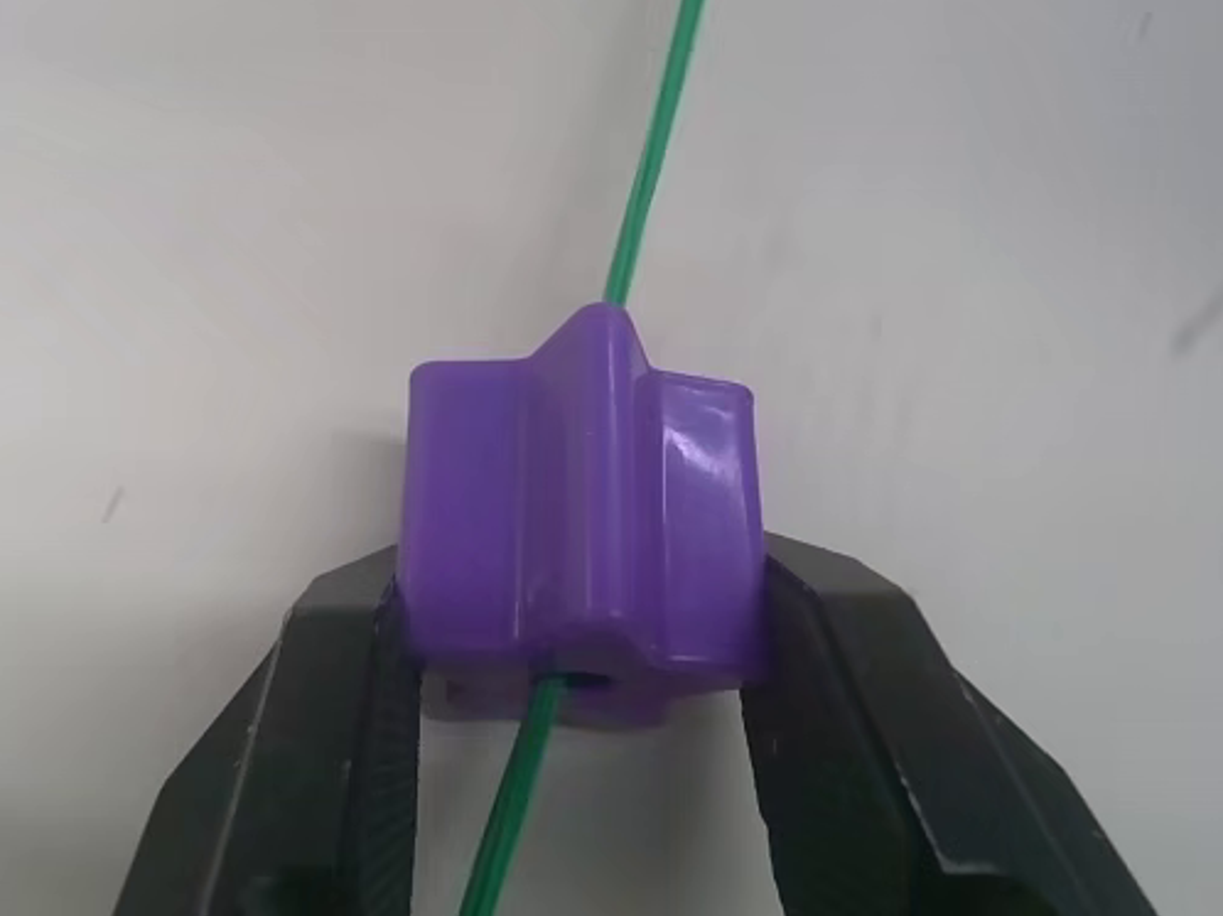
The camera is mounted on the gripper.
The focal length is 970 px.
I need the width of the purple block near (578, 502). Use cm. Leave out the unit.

3.2

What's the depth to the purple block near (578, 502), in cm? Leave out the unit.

7.9

